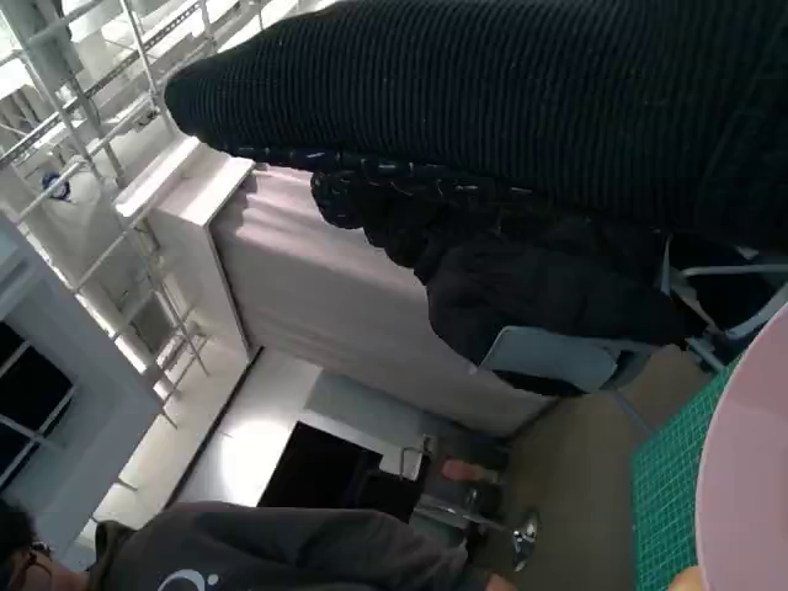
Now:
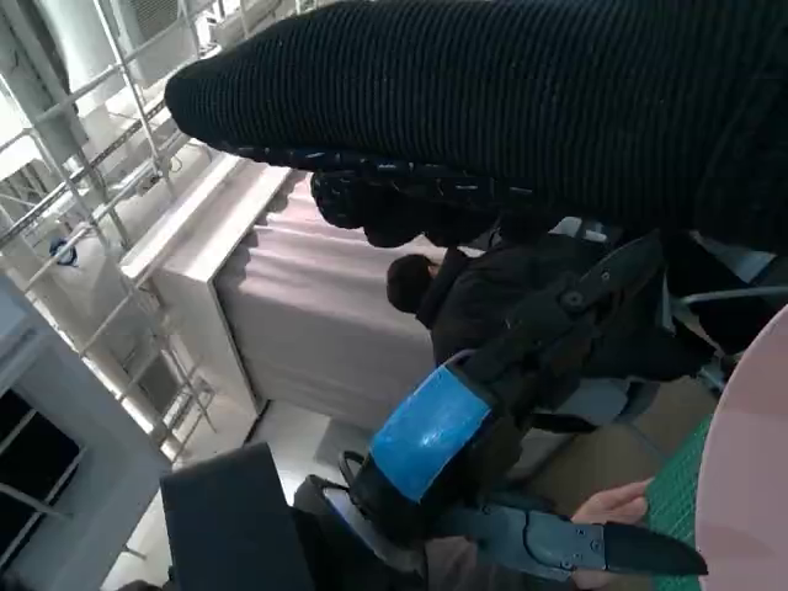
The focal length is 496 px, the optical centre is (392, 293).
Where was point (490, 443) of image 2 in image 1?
moved
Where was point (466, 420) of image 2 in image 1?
moved
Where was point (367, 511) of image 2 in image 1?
moved
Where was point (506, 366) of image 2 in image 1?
moved
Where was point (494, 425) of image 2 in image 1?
moved
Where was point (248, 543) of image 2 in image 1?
moved
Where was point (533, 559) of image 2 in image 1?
moved
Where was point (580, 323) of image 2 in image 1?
moved
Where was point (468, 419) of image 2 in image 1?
moved
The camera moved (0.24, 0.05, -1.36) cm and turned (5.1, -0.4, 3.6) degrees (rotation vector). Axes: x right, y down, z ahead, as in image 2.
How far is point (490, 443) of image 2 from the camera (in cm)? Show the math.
Match in image 1: it moved, so can't triangulate
Depth ~ 18.2 cm
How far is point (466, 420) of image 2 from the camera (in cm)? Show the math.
Match in image 1: it moved, so can't triangulate
Depth ~ 17.8 cm
